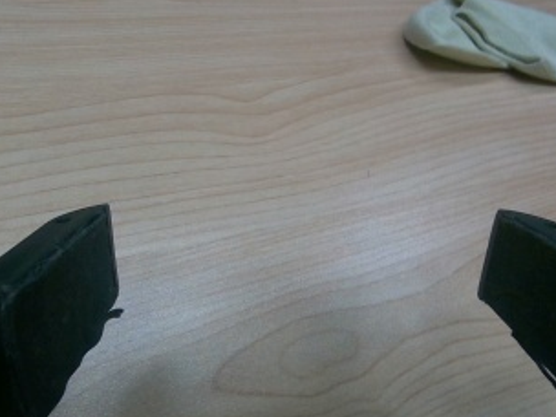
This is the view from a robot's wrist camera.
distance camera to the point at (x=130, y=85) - 7.4 inches
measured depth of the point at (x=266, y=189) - 6.2 inches
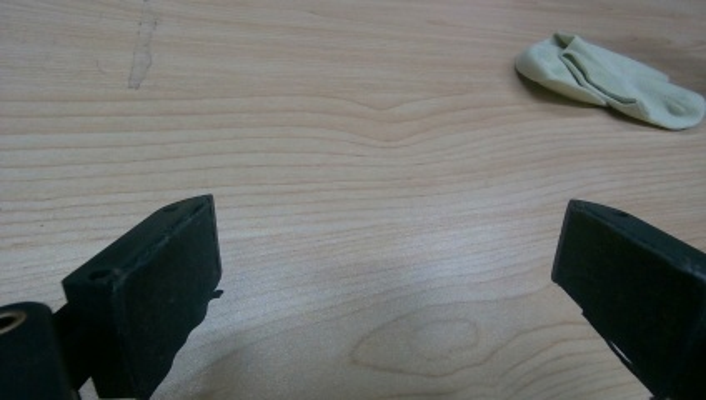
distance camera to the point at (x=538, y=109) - 8.7 inches
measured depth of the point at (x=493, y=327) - 4.9 inches
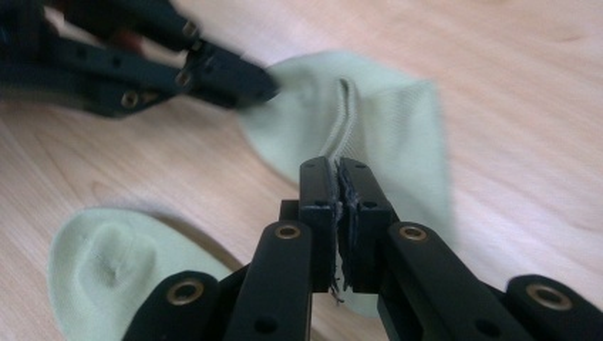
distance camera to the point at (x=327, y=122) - 5.8 inches
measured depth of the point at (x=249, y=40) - 7.3 inches
